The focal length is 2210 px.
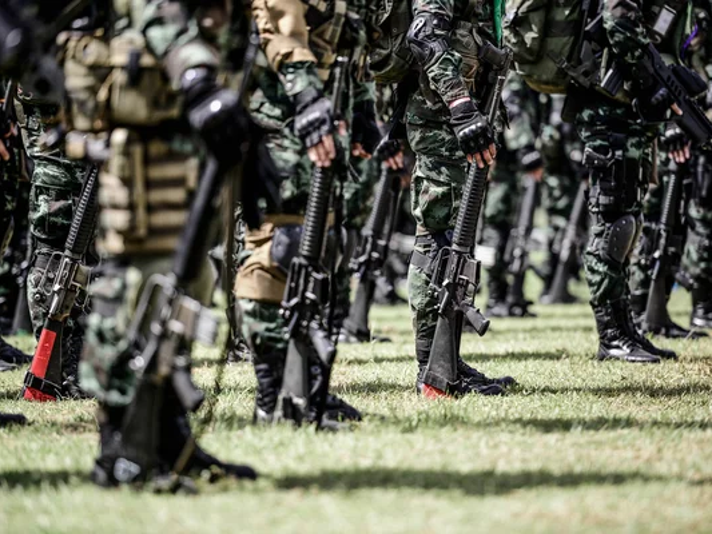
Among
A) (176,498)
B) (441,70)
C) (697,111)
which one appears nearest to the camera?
(176,498)

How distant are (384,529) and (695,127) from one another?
9289 mm

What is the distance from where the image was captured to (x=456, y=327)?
12.2m

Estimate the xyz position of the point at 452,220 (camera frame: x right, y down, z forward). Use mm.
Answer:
(546, -262, 12550)

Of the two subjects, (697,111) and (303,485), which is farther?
(697,111)

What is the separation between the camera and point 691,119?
1554 cm

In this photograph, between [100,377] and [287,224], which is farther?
[287,224]

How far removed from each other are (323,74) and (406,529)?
3735 mm

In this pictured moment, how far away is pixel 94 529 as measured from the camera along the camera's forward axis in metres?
6.81

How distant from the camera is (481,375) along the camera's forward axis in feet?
42.4

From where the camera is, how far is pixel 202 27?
7.60 metres

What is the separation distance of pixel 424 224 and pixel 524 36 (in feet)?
8.24

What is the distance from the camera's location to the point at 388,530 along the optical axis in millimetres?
6723

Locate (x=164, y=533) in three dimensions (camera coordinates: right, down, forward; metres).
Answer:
(-0.58, 0.81, 6.67)

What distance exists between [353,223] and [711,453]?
9.06 meters

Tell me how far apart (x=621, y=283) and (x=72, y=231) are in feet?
15.2

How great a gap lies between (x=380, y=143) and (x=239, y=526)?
7.99 metres

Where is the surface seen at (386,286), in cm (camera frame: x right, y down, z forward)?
(31, 20, 2225)

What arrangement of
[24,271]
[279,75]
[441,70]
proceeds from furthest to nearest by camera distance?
[24,271] > [441,70] > [279,75]

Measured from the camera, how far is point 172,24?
7.40m

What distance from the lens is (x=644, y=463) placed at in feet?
28.7

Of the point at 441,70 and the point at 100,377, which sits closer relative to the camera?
the point at 100,377

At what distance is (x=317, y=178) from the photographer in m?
9.55
